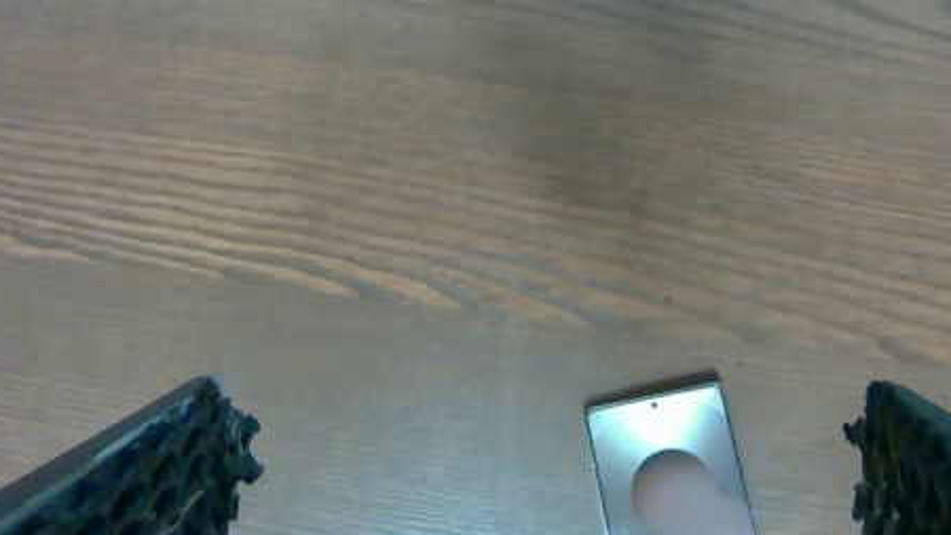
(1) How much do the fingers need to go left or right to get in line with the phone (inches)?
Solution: right by 2.0 inches
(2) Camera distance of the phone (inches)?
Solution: ~14.4 inches
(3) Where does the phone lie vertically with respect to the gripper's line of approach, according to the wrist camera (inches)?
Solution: down by 8.5 inches
